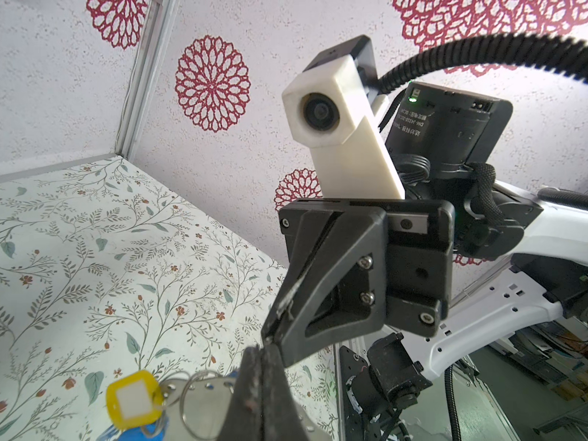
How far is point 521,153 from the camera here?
0.621 meters

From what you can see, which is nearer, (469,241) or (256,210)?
(469,241)

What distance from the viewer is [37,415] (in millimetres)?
220

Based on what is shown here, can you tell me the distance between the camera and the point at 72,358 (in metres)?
0.269

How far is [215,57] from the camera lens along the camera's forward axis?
59.0 cm

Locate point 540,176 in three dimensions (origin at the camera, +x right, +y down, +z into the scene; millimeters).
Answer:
(543, -93, 635)

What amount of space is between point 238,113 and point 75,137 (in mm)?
393

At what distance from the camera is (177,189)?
72.1 cm

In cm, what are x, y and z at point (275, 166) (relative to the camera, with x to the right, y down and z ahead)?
(-5.7, -14.0, 67.6)

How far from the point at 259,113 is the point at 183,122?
0.218 meters

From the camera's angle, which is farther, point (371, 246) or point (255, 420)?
point (371, 246)

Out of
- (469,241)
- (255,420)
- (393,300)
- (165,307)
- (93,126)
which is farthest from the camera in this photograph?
(93,126)

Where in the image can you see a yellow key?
(134, 399)

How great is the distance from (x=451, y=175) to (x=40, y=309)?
1.547ft

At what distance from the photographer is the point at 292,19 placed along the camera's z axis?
1.814 feet

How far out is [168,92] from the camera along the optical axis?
2.052ft

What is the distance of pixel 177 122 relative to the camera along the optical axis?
651 millimetres

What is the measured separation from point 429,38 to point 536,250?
0.474m
